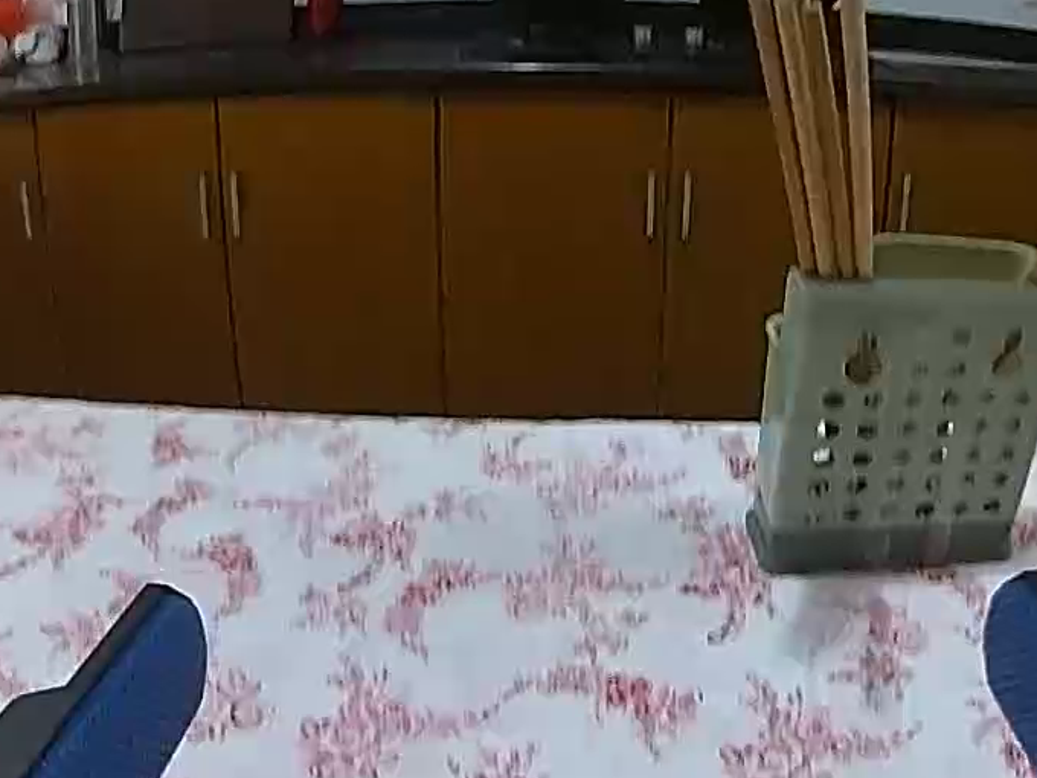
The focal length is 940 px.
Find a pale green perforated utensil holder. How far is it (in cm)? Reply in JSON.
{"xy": [908, 395], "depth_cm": 38.8}
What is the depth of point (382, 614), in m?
0.378
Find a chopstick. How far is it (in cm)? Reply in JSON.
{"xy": [764, 17], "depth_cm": 29.1}
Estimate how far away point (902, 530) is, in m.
0.412
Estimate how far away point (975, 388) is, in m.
0.386
